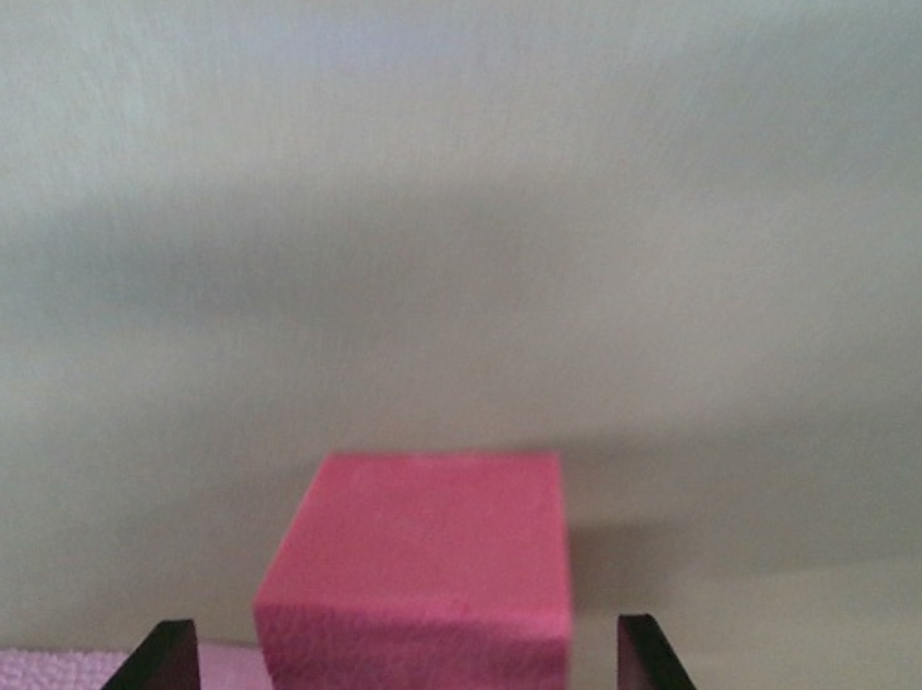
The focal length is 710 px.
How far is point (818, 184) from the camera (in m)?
0.15
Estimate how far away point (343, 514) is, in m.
0.16
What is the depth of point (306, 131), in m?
0.16
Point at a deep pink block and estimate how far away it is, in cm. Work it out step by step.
Location: (413, 600)
Opposite edges: (258, 631), (569, 631)
Apparent size = 569 - 258 = 311 px
True size ≈ 5.8 cm
Distance from the camera = focal length × true size / apparent size = 710 × 5.8 / 311 = 13.2 cm
